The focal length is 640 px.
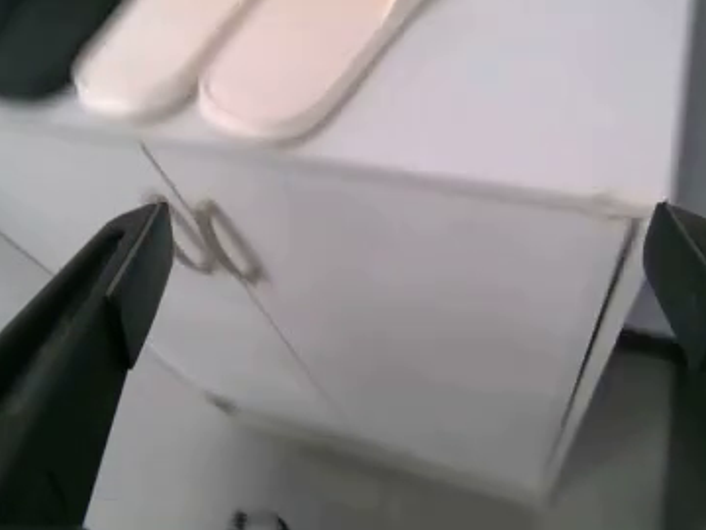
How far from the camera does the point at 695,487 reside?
2.837 feet

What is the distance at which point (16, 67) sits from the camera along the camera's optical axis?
414 mm

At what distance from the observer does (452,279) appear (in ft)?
1.513

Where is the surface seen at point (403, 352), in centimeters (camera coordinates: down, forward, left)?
(8.7, 63.9, -4.9)

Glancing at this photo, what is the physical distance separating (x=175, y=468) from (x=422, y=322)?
0.730 m

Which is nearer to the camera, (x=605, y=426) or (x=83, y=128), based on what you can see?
(x=83, y=128)

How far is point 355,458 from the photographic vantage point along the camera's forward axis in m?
1.070

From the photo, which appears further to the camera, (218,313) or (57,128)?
(218,313)

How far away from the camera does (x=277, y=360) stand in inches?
32.24

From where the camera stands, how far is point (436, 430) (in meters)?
0.884

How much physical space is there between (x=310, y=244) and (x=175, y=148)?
123 mm

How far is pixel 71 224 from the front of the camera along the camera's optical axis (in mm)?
592

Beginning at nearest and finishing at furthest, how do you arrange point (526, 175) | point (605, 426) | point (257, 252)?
1. point (526, 175)
2. point (257, 252)
3. point (605, 426)

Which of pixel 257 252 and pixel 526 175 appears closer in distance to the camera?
pixel 526 175

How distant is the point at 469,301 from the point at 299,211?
0.147m

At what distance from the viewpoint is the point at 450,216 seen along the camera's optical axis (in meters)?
0.391

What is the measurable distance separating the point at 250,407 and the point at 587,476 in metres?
0.568

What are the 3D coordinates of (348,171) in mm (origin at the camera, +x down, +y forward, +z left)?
(-56, 379, 3)

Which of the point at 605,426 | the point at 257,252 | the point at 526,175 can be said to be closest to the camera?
the point at 526,175

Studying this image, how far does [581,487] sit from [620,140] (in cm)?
82.0

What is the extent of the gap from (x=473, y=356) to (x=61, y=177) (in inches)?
14.84

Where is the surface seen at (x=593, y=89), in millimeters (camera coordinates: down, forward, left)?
(-95, 341, -130)

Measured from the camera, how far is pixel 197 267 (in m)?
0.599
